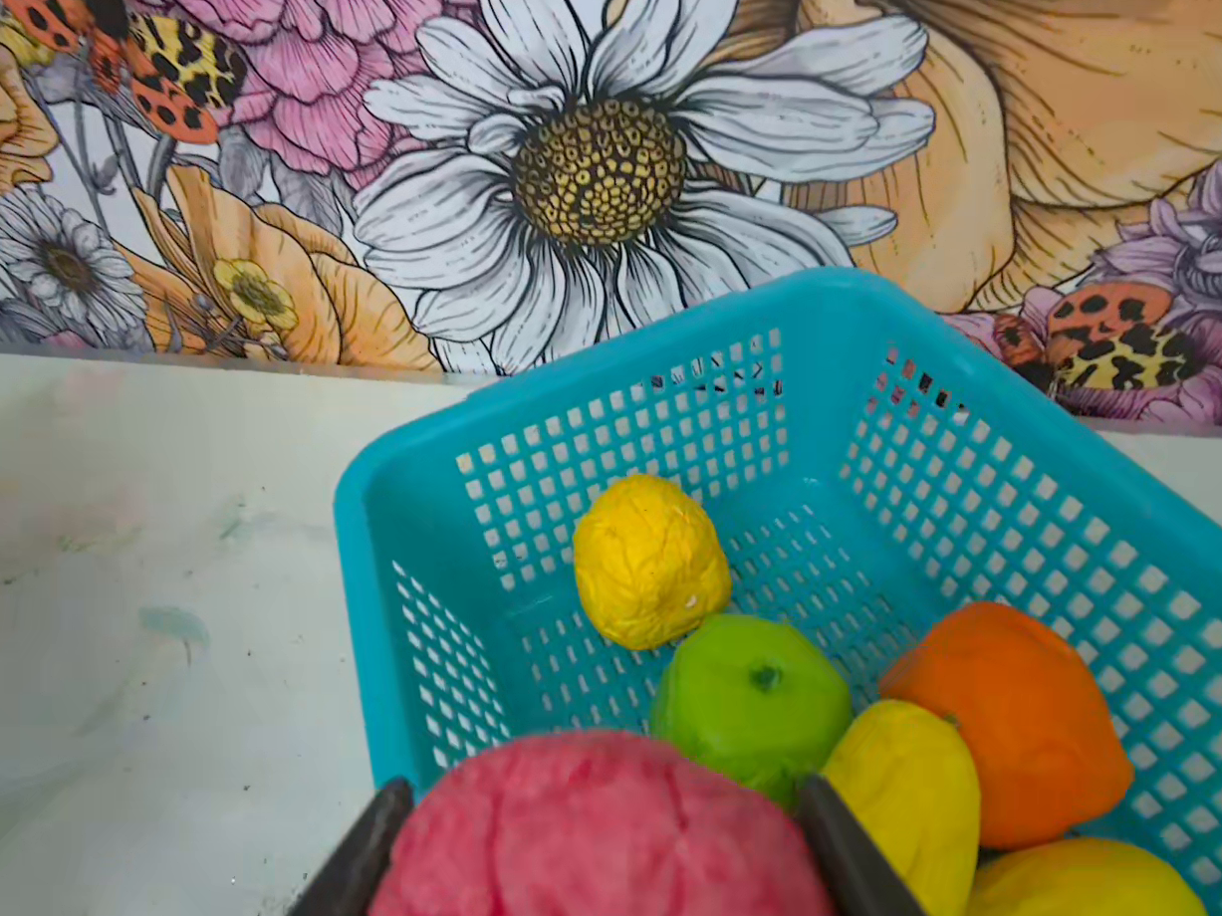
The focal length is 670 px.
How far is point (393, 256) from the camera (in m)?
0.447
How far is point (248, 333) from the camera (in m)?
0.532
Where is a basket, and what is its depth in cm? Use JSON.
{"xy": [900, 488], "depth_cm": 31.4}
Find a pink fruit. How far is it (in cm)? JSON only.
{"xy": [589, 865], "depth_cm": 6.6}
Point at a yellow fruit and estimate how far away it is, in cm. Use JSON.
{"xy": [648, 559], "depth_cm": 27.5}
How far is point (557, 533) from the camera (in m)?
0.331
